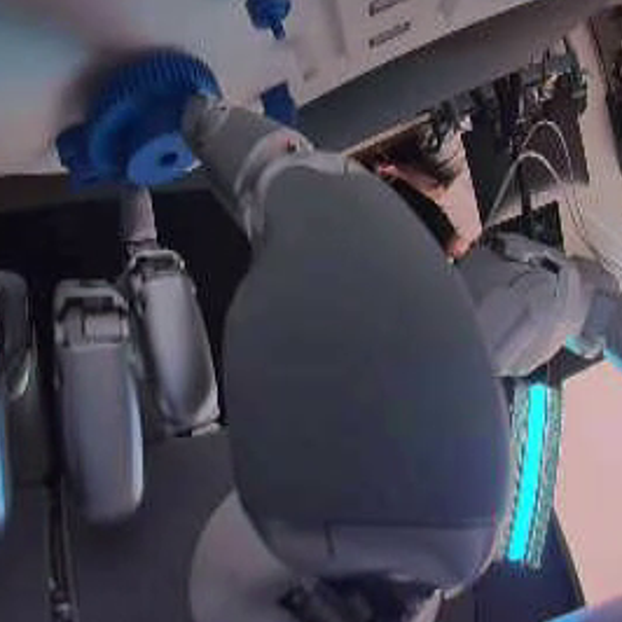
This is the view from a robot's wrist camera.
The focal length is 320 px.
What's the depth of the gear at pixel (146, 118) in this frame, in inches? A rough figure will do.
4 inches.
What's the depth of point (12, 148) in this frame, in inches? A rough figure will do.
3 inches.
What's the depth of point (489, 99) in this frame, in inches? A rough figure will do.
28 inches.
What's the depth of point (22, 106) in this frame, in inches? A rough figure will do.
3 inches.
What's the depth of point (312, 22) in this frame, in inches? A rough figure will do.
5 inches.
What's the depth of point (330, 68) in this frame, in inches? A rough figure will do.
7 inches.
